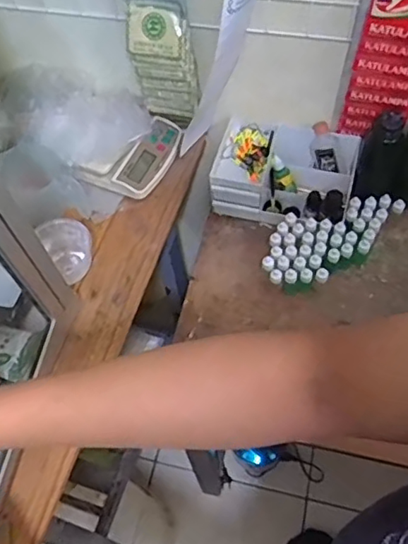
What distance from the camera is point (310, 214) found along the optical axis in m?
0.928

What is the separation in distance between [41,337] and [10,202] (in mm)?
221

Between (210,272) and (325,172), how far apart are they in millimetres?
259

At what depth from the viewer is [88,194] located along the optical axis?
2.885 feet

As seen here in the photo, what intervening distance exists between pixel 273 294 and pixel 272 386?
52.7 centimetres

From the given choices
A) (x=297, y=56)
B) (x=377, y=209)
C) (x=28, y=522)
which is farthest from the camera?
(x=377, y=209)

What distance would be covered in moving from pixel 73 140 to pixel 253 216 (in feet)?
1.059

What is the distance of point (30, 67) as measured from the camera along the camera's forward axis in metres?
0.955

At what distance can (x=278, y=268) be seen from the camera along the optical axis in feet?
2.885

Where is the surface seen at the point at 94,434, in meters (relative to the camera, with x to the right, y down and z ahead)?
(-0.072, 0.106, 0.376)

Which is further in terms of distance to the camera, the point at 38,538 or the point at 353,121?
the point at 353,121

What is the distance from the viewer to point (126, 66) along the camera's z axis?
0.909 meters

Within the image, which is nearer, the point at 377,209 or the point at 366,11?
the point at 366,11

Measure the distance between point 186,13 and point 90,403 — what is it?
61.9 cm

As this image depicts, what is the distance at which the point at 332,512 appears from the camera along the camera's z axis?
140.3 cm

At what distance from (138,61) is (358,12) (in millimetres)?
326

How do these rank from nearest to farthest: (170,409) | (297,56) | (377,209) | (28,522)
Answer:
(170,409), (28,522), (297,56), (377,209)

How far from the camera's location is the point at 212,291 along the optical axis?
916 millimetres

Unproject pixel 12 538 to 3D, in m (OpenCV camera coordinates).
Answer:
(-0.225, 0.311, 0.680)

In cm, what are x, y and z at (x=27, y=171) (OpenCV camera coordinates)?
(-27.4, -15.6, 86.0)

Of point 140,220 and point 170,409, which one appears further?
point 140,220

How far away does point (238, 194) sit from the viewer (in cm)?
92.3

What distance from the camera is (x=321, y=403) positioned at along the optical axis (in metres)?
0.382
